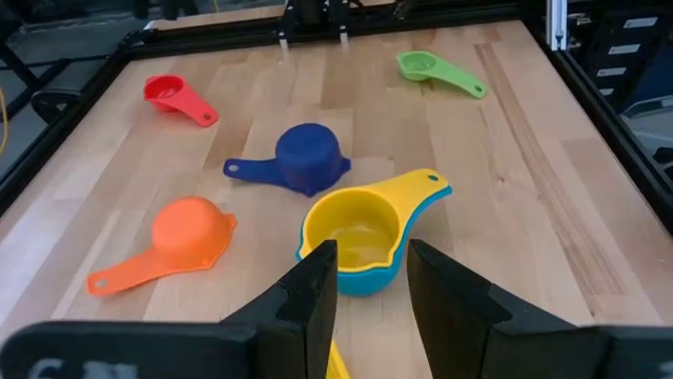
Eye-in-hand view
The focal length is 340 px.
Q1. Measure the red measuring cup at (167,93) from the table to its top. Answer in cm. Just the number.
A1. 3.3

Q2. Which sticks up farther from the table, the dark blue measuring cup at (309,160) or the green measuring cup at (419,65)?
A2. dark blue measuring cup

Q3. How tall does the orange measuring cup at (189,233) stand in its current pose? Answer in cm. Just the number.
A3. 4.0

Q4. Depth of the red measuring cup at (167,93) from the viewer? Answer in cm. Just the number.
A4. 51.3

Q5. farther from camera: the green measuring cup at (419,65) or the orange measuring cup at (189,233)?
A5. green measuring cup

